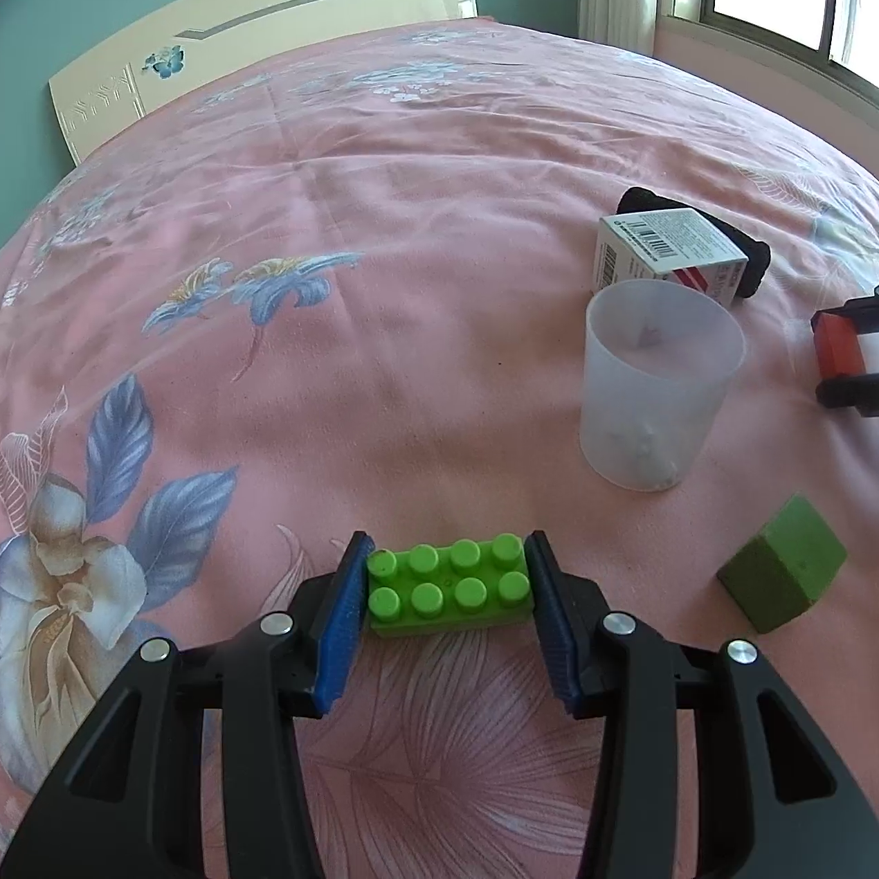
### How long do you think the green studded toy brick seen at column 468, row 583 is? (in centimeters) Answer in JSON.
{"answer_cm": 4.0}

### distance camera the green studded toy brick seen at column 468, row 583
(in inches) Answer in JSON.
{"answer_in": 3.9}

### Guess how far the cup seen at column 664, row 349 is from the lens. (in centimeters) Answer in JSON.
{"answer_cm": 12.9}

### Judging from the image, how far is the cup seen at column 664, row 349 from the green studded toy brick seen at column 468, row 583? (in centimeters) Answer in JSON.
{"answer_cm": 10.0}

